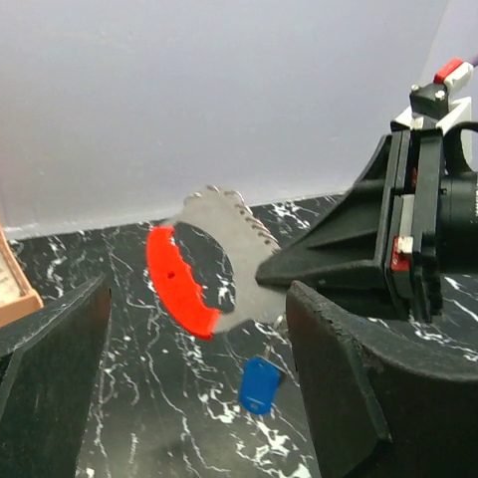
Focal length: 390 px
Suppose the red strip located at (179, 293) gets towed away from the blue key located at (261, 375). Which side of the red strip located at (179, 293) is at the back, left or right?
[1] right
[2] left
1
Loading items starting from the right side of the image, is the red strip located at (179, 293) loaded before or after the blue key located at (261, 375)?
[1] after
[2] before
1
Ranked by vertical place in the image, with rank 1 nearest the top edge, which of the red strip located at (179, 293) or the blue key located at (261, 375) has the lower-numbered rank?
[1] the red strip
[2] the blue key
1
